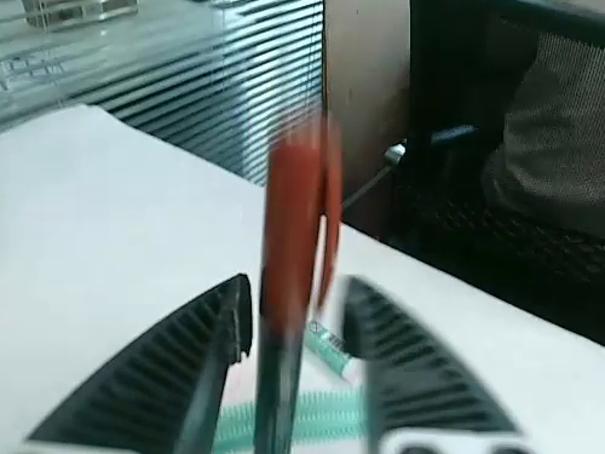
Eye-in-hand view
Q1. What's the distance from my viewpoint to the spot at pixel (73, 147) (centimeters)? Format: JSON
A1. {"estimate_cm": 64.3}

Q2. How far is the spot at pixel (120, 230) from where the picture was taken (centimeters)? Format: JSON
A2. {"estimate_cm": 53.7}

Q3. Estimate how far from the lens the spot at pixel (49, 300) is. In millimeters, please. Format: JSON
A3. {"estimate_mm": 464}

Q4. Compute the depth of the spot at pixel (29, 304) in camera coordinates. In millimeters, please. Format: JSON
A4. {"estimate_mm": 459}

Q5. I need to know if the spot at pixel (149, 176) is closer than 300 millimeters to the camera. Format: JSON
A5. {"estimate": false}

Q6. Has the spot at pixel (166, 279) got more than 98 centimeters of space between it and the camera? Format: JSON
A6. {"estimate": false}

